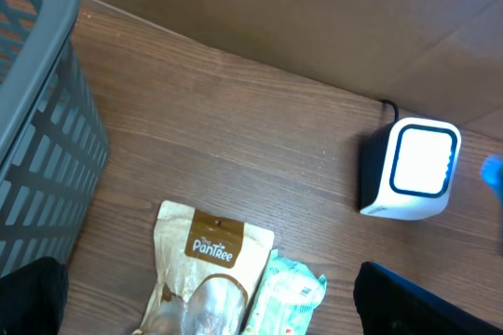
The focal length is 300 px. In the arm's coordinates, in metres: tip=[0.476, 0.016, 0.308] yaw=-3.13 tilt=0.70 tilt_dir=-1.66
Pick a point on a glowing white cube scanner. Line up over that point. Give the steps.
Glowing white cube scanner: at (417, 167)
Where the gripper would land: (187, 251)
Gap right in the picture ≈ 0.272 m
Gap up in the picture ≈ 0.101 m
Picture right, in the arm's axes = (cos(yaw), sin(yaw)) = (cos(-3.13), sin(-3.13)) = (-1.000, -0.012)
Picture up, in the arm's axes = (-sin(yaw), cos(yaw)) = (0.012, -1.000)
Move = gap right × picture right + gap up × picture up = 0.272 × (-1.000, -0.012) + 0.101 × (0.012, -1.000) = (-0.271, -0.104) m
Goal = tip + move = (0.476, 0.016) + (-0.271, -0.104) = (0.205, -0.088) m
Distance to move = √((-0.271)² + (-0.104)²) = 0.290 m
Already lined up (within 0.02 m)? 0.290 ≥ 0.02, so no
